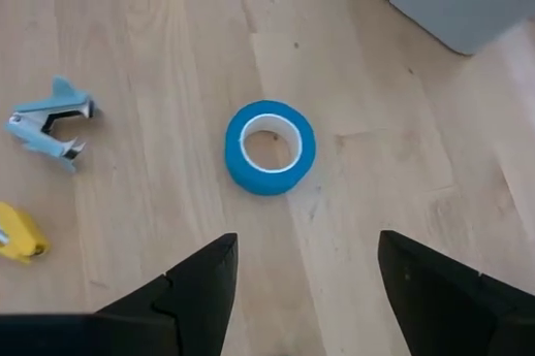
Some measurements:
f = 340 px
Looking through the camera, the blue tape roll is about 23.0 cm away.
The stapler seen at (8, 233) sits 19.0 cm from the camera.
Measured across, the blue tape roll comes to 6.1 cm.
